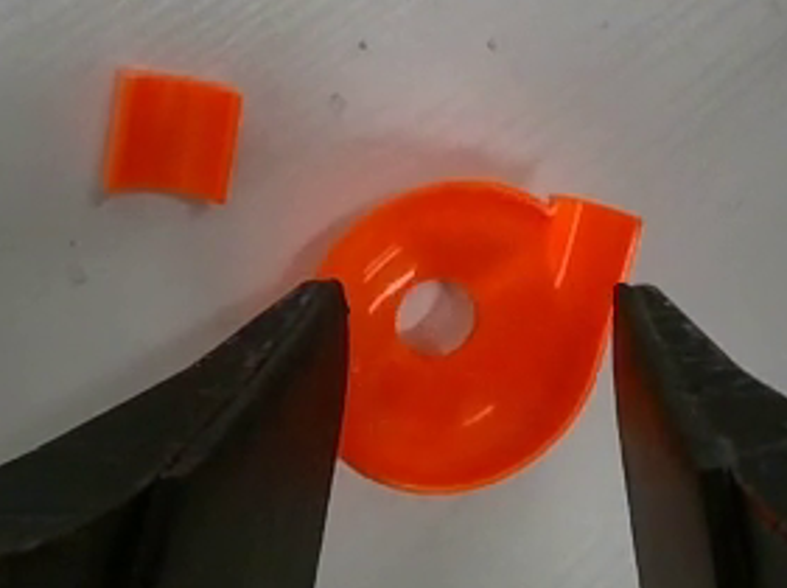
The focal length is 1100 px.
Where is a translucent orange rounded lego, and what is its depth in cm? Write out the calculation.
Location: (455, 421)
Edge pixels: (434, 492), (494, 184)
Size in the image = √((494 - 434)² + (492 - 184)²) = 314 px
Physical size ≈ 4.9 cm
Distance = focal length × physical size / size in the image = 1100 × 4.9 / 314 = 17.2 cm
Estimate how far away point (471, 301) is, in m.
0.172
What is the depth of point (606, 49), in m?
0.181
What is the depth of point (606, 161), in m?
0.186
